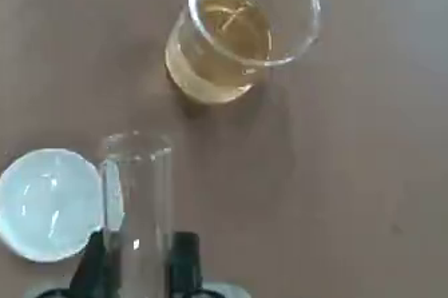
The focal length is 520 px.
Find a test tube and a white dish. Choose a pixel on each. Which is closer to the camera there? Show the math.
Test tube: pixel (137, 194), depth ≈ 15.7 cm
White dish: pixel (47, 205), depth ≈ 31.3 cm
Compare the depths: 15.7 < 31.3
Closer: test tube
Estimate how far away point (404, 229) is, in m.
0.380
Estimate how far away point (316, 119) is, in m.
0.390
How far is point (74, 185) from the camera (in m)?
0.319
